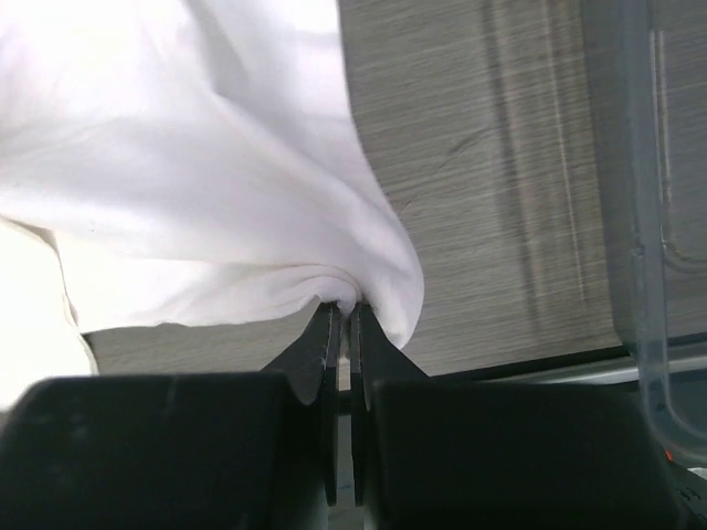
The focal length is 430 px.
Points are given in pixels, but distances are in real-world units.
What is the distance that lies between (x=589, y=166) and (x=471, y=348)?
134 millimetres

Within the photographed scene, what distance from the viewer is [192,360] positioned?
0.303 metres

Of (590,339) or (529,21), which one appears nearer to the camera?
(529,21)

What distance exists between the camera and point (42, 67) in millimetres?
204

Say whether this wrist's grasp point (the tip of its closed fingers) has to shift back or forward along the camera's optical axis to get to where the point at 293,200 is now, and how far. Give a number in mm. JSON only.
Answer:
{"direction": "forward", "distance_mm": 62}

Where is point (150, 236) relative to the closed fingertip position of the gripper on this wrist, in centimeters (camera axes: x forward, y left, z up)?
(7.0, 10.1, 3.2)

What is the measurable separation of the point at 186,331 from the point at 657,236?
308 millimetres

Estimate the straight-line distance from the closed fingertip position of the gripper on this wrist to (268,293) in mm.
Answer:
92

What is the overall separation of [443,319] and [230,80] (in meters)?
0.188

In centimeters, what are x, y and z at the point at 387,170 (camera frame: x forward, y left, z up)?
(25.7, -1.9, 5.6)

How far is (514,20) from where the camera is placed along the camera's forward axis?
23.2 cm

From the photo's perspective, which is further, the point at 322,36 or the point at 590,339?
the point at 590,339

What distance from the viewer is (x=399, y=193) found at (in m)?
0.262

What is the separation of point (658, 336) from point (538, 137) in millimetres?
153

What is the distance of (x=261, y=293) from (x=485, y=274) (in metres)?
0.139

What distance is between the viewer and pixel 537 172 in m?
0.254

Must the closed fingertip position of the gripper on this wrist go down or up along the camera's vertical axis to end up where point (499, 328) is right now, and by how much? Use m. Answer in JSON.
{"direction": "down", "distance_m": 0.024}

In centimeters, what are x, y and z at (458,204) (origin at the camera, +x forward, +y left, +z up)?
(26.2, -6.3, 3.6)

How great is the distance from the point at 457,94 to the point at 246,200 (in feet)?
0.435

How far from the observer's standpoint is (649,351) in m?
0.280

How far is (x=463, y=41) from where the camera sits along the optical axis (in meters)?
0.236

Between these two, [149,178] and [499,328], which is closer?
[149,178]

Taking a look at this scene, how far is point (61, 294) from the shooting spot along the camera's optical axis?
244mm

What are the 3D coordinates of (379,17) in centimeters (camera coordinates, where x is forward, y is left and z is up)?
(23.5, -1.3, 13.6)

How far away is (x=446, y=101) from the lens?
0.245 m
